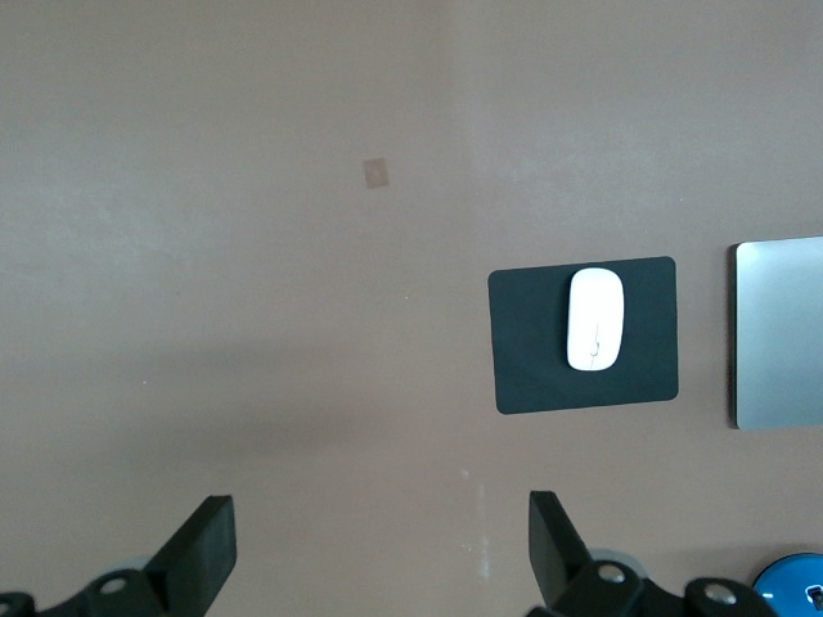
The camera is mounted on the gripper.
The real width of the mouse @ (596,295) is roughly 5.8cm.
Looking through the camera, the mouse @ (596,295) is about 53.1cm away.
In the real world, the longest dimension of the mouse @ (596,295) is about 11.2cm.
